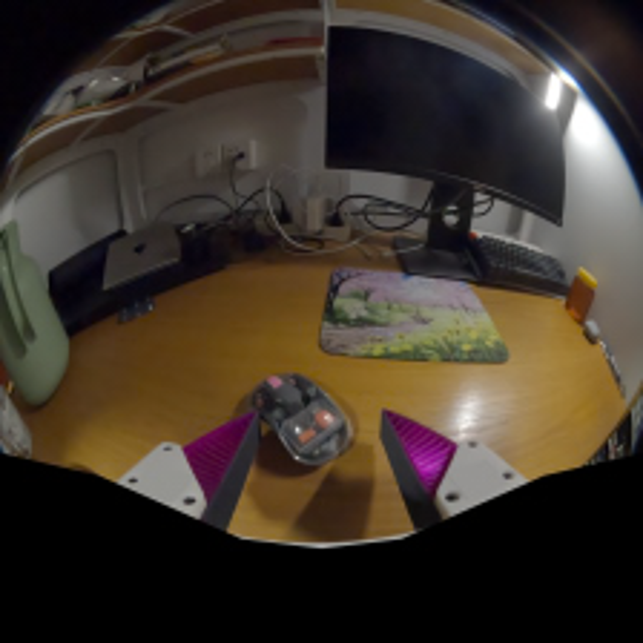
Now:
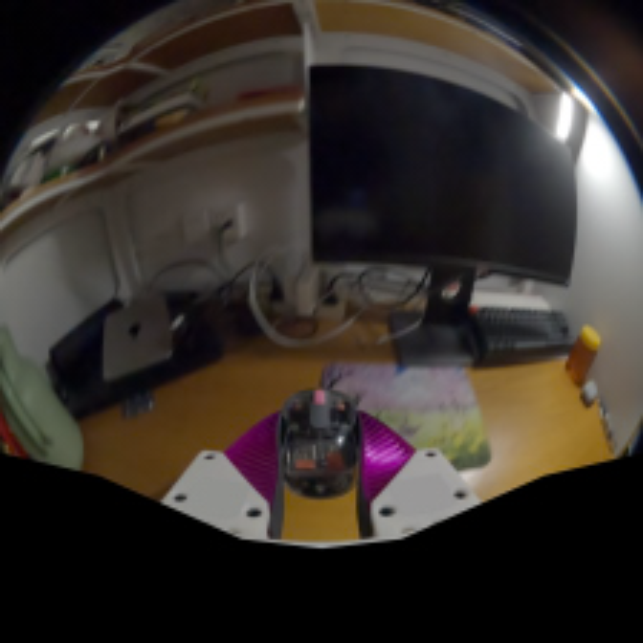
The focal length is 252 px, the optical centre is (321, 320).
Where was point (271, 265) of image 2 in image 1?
[280, 190]
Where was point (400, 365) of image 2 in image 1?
[406, 273]
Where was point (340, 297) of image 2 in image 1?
[345, 221]
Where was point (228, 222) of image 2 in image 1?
[240, 154]
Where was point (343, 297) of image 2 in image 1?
[348, 221]
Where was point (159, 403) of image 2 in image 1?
[159, 305]
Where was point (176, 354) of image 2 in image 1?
[182, 260]
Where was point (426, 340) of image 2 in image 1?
[429, 258]
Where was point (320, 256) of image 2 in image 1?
[333, 161]
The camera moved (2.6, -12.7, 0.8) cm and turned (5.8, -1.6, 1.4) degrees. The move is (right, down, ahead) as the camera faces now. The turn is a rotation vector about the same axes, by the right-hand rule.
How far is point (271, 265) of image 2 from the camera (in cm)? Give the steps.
Same point in image 1: (280, 190)
Lens distortion: too large to triangulate
Depth: about 57.4 cm
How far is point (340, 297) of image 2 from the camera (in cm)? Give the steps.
Same point in image 1: (345, 221)
Lens distortion: too large to triangulate
Depth: about 58.3 cm
